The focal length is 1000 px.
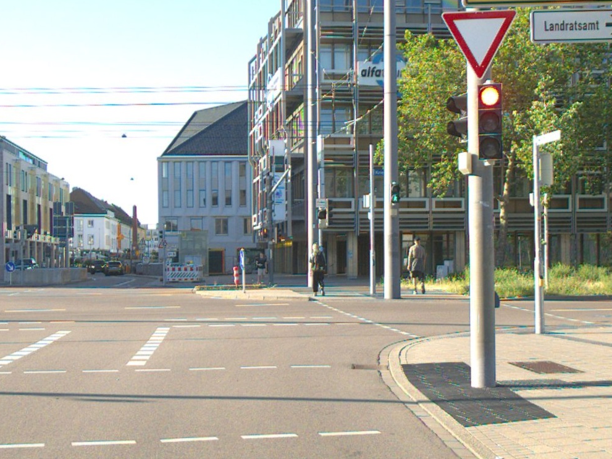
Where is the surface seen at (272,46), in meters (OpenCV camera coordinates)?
(-2.51, -13.05, 74.94)

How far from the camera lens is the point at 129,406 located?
980 centimetres

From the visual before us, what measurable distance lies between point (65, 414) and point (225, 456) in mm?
2443

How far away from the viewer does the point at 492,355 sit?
571 inches

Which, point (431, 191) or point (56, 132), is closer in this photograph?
point (56, 132)

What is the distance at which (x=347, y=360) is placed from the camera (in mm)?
14094

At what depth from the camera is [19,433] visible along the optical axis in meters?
8.27

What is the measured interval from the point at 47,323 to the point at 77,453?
46.5 feet

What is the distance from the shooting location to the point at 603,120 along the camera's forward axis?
189 feet

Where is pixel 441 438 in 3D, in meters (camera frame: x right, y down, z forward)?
(1.13, 1.66, 8.32)

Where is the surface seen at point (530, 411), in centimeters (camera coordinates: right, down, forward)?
(208, 162, 932)

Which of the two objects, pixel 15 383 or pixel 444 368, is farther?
pixel 444 368

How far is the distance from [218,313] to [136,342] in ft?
23.4

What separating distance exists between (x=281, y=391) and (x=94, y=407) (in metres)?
2.28

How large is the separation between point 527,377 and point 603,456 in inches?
180

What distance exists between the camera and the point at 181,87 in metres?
34.0

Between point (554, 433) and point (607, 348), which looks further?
point (607, 348)

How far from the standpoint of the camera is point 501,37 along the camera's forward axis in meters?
11.3

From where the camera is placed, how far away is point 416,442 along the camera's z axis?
26.6 feet

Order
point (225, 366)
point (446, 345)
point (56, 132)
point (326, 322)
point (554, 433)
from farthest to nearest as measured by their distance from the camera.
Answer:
point (56, 132) > point (326, 322) > point (446, 345) > point (225, 366) > point (554, 433)

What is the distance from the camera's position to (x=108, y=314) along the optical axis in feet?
78.2

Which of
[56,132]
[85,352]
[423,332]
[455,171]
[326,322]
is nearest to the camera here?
[85,352]

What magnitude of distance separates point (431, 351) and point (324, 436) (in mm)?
7013
